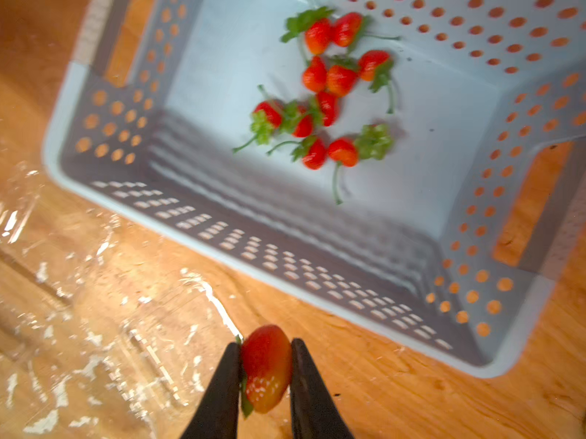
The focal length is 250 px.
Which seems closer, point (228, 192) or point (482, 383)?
point (228, 192)

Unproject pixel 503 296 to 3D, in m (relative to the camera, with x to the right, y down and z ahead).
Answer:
(0.128, 0.044, 0.167)

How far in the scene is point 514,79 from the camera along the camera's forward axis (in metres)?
0.212

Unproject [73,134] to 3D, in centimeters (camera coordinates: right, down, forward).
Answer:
(-13.7, -4.9, 13.8)

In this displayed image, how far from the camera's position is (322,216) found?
0.742 ft

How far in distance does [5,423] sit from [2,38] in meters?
0.346

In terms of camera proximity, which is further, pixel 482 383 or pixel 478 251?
pixel 482 383

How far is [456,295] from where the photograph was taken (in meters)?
0.196

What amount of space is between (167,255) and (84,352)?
0.121m

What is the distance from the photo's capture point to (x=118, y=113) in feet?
0.543

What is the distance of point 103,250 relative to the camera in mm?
215

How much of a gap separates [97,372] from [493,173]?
38.2 cm

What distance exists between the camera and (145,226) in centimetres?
21.7

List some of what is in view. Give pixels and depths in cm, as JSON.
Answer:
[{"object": "single strawberry", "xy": [266, 371], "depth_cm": 7.8}]

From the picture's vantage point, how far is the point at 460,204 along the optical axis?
0.227 metres

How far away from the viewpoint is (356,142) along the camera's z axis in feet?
0.709

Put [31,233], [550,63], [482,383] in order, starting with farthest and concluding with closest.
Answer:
[482,383] → [31,233] → [550,63]

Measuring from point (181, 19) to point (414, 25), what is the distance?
7.33 inches
